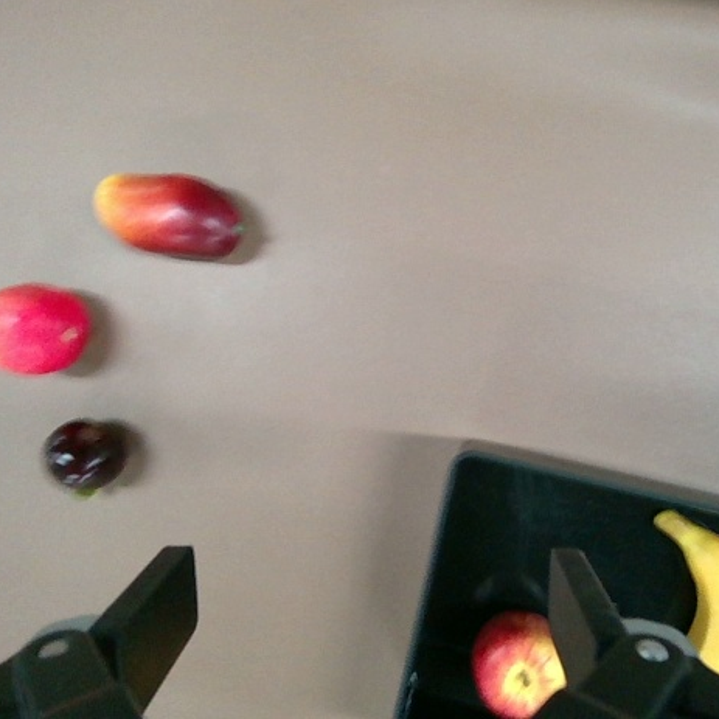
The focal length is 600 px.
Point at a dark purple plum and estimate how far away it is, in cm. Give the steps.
Location: (84, 454)
Edges: (81, 494), (88, 421)
Size in pixels = √((88 - 81)² + (494 - 421)²) = 73 px
Real size ≈ 5.9 cm
Depth = focal length · real size / size in pixels = 600 · 5.9 / 73 = 48.5 cm
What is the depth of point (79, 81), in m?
0.517
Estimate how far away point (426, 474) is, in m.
0.506
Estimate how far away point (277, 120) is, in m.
0.504
